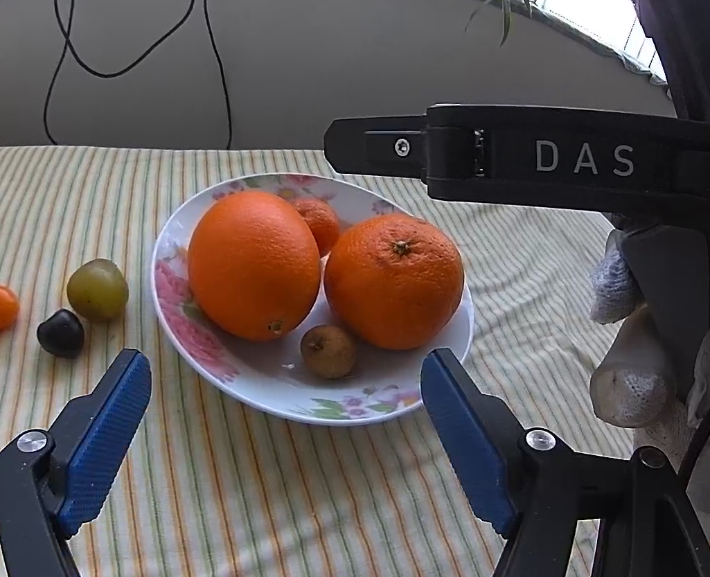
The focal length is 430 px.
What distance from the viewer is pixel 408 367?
21.1 centimetres

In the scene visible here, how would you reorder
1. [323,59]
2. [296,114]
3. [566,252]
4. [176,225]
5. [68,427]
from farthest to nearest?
[296,114] > [323,59] > [566,252] > [176,225] > [68,427]

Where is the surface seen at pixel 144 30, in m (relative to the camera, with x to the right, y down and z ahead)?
(-0.226, -0.285, 0.366)

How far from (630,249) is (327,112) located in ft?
1.685

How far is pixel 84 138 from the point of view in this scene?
17.04 inches

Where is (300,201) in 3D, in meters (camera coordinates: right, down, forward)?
(-0.032, -0.052, 0.250)

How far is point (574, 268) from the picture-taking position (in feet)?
1.198

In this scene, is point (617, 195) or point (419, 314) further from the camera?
point (419, 314)

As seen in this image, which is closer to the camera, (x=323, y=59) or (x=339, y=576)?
(x=339, y=576)

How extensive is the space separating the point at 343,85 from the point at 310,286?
41.6 centimetres

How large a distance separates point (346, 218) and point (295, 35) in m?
0.307

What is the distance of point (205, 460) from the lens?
0.546 ft

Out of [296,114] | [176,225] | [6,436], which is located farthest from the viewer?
[296,114]

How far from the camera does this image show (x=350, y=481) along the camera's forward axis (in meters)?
0.180

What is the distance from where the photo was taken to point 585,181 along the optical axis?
7.7cm

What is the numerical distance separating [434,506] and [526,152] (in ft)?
0.540

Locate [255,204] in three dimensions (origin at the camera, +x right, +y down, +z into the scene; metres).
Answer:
(-0.046, -0.039, 0.192)

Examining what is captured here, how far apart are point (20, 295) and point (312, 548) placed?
202 millimetres

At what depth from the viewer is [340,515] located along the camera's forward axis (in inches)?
6.58

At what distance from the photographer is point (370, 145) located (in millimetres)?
120

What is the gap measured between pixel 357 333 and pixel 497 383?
0.097 metres

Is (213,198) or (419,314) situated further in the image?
(213,198)

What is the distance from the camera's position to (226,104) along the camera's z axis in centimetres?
48.1
